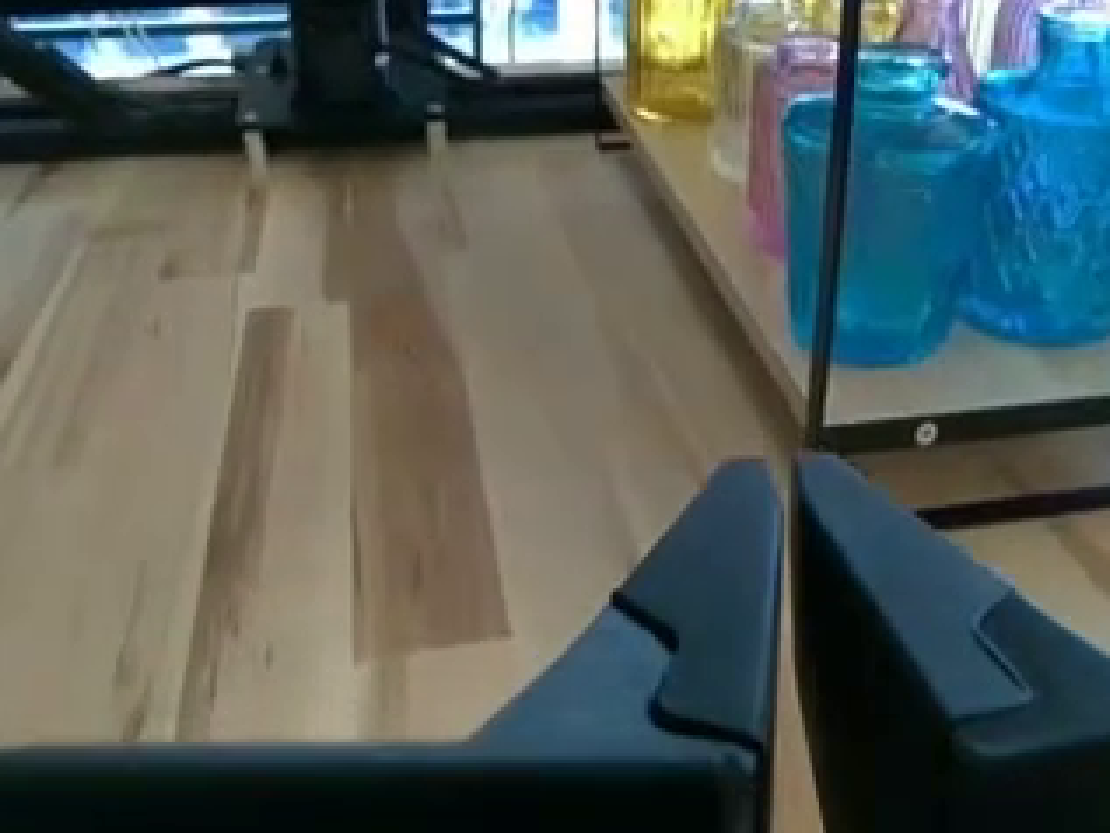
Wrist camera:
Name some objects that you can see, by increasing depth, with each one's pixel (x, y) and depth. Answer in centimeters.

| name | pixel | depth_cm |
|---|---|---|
| blue glass vase | [919, 155] | 34.8 |
| pink glass vase | [800, 64] | 43.7 |

